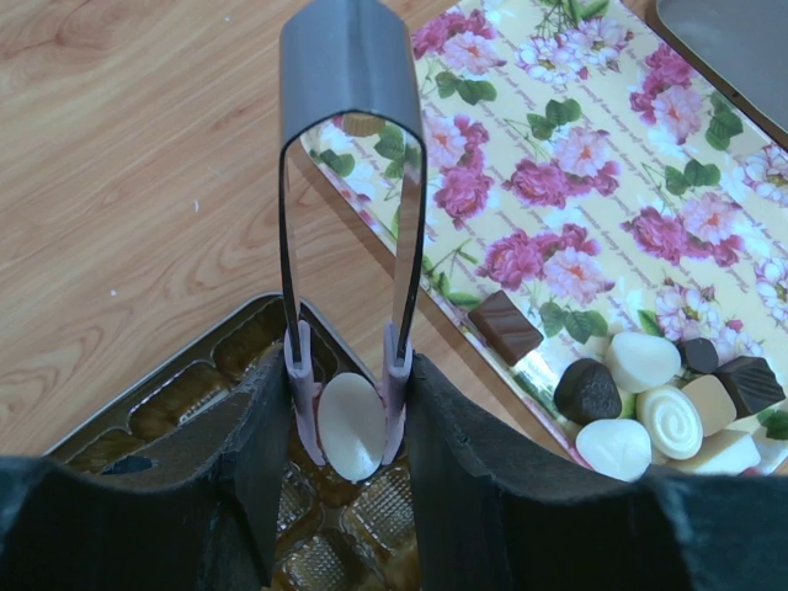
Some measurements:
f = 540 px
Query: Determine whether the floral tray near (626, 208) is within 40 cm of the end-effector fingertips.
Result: Yes
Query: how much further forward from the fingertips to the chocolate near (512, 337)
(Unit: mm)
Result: About 74 mm
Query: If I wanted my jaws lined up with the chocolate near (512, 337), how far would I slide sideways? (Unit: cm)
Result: Right 8.1 cm
